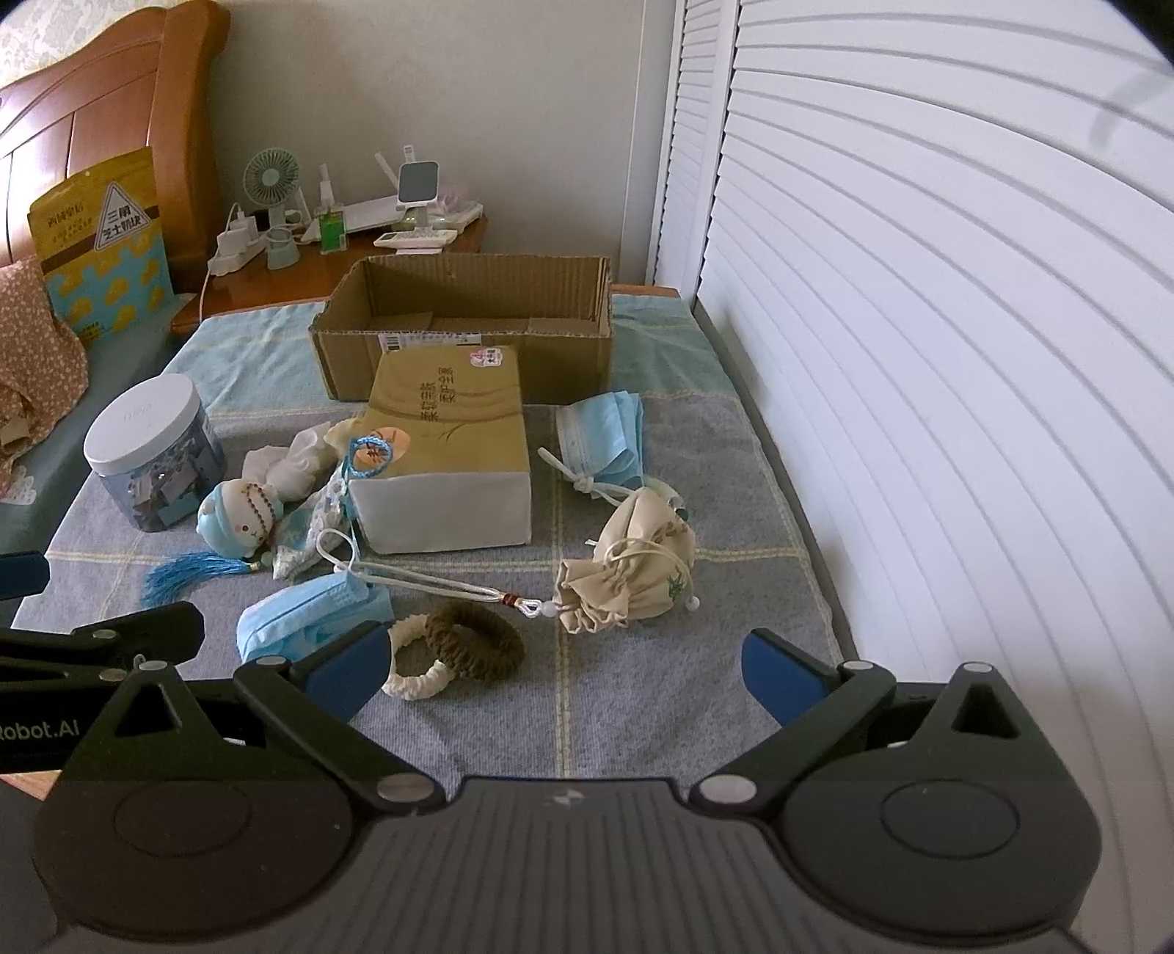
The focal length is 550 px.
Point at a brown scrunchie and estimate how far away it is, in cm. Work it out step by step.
Location: (478, 643)
Endpoints: (439, 610), (511, 674)
Size in pixels = √((511 − 439)² + (674 − 610)²) = 96 px
True size ≈ 4.5 cm
Depth = focal length × true size ÷ size in pixels = 550 × 4.5 ÷ 96 = 25.8 cm
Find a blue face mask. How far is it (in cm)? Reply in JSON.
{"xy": [295, 621], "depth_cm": 23.2}
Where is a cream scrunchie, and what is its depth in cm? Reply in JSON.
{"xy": [409, 687], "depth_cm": 23.8}
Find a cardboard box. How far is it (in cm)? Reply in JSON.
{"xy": [454, 488], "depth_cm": 27.7}
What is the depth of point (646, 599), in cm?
25.2
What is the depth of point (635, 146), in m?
0.863
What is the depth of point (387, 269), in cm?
45.3
